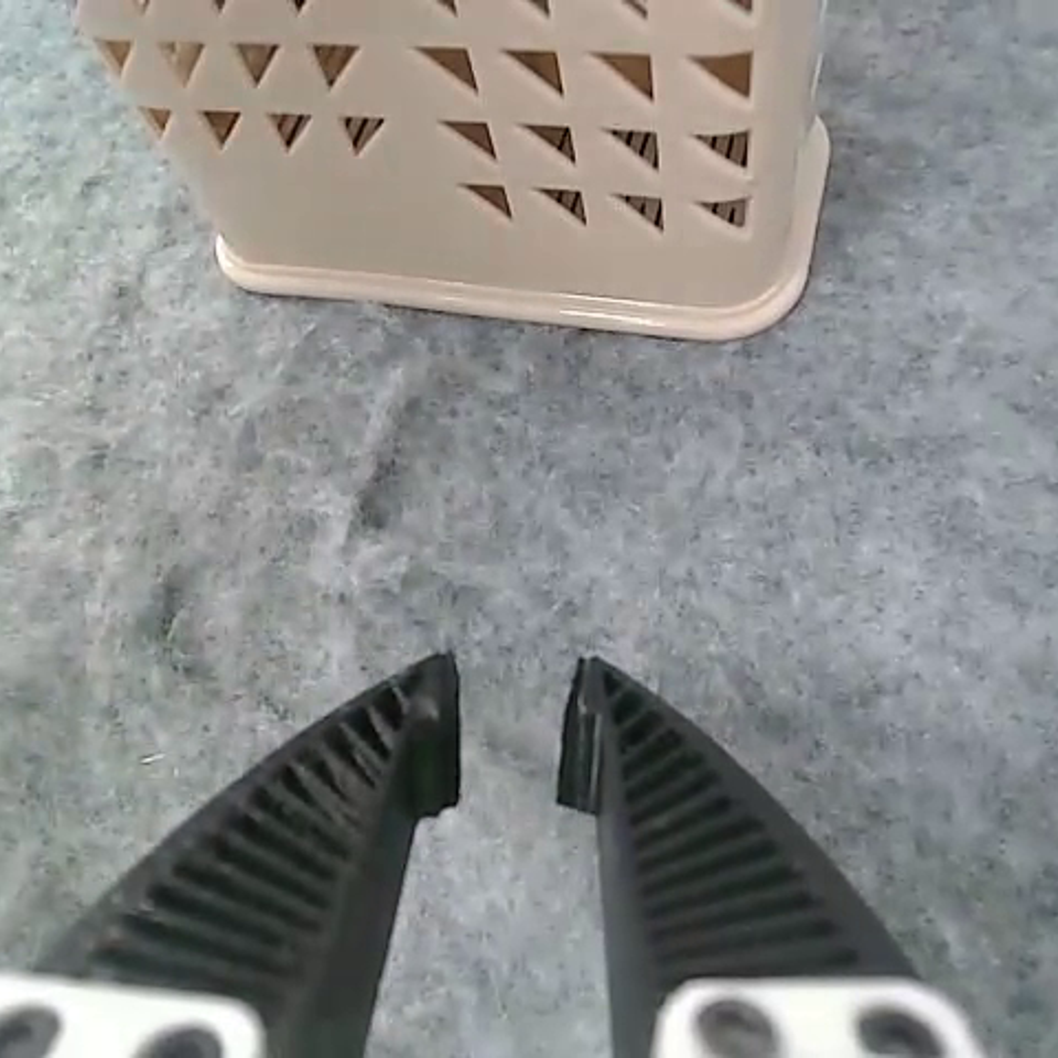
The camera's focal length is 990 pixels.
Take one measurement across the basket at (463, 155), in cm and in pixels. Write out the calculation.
True span ≈ 14.2 cm
Edges: (181, 169), (825, 169)
Apparent span = 825 - 181 = 644 px
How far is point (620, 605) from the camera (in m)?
0.19
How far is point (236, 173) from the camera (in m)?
0.21
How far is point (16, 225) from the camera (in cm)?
26.7
